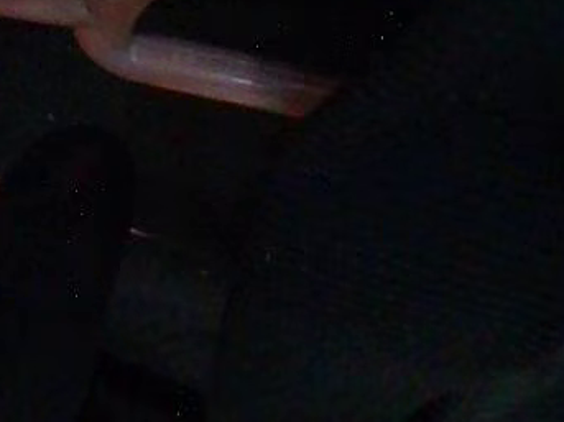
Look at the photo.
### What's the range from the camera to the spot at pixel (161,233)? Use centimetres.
10.3 cm

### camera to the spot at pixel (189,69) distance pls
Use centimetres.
7.7 cm

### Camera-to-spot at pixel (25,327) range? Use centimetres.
6.7 cm

